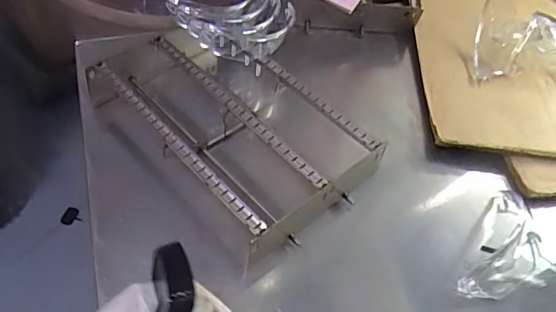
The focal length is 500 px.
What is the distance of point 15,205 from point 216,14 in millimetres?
1134

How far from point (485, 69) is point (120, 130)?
1.699ft

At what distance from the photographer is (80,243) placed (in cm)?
138.0

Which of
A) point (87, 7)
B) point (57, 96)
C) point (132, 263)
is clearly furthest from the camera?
point (57, 96)

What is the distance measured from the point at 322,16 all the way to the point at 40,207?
3.519ft

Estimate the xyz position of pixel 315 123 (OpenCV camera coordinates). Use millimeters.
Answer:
(50, -45, 695)

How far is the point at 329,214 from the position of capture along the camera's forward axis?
57.8 cm

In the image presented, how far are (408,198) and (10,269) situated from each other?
1169mm

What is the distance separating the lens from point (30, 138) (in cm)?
178.3

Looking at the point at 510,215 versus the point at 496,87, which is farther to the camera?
the point at 496,87

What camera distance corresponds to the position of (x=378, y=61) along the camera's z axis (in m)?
0.818

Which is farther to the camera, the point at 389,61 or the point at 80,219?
the point at 80,219

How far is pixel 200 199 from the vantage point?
2.011ft

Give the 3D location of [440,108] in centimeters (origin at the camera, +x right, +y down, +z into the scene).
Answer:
(21.3, -6.4, 67.7)

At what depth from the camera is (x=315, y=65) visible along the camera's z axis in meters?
0.826

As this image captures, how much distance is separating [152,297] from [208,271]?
158 millimetres

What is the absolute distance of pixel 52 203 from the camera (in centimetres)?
142.3

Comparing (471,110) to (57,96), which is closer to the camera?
(471,110)

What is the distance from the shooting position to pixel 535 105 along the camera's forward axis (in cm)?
69.6

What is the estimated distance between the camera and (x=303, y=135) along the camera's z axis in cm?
71.4

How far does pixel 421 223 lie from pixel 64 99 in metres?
1.289

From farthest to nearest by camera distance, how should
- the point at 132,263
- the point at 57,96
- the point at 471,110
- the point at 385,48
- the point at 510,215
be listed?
the point at 57,96 → the point at 385,48 → the point at 471,110 → the point at 510,215 → the point at 132,263

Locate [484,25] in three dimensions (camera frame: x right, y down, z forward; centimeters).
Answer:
(29.2, -18.7, 72.6)
